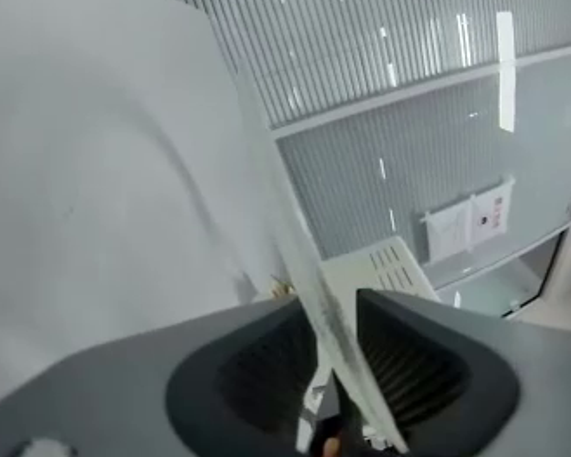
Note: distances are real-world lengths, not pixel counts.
* **the spot at pixel (354, 49) to the spot at pixel (561, 119) dist:** 1028 mm.
* **the spot at pixel (450, 185) to the spot at pixel (419, 226) dist:** 219 mm.
* **the spot at pixel (273, 46) to the spot at pixel (563, 185) dist:** 1566 mm.
* **depth reading for the spot at pixel (354, 49):** 596 mm.
* **the spot at pixel (561, 119) z distance from camera:** 692 mm.
